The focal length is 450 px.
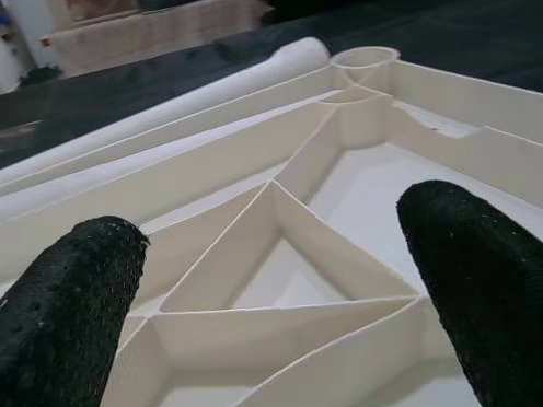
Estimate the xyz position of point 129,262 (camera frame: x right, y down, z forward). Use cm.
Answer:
(-3.0, 1.2, 9.3)

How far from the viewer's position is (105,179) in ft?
0.839

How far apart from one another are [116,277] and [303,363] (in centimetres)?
6.9

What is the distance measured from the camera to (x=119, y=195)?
25.4 cm

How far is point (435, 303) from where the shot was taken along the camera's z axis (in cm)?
9.4

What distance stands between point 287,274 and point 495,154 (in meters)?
0.123

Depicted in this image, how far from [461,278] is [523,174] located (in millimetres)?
165

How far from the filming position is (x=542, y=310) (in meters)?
0.062

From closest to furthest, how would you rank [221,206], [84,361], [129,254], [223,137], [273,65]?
1. [84,361]
2. [129,254]
3. [221,206]
4. [223,137]
5. [273,65]

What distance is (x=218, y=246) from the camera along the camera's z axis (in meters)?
0.193

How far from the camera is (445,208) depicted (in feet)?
0.281

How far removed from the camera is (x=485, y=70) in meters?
0.361

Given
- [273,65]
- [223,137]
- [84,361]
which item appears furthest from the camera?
[273,65]

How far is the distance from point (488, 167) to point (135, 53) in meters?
0.914

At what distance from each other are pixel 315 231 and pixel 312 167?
2.63 inches

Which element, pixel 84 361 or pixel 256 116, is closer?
pixel 84 361

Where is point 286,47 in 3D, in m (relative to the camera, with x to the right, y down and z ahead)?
(0.013, -0.139, 0.389)

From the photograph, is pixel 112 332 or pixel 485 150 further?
pixel 485 150

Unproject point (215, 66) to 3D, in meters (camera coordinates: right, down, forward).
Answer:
(-0.067, -0.164, 0.520)

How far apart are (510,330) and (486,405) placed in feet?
0.059

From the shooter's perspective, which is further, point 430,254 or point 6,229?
point 6,229

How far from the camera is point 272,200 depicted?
0.220 meters

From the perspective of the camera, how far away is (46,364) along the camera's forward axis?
6.0 cm
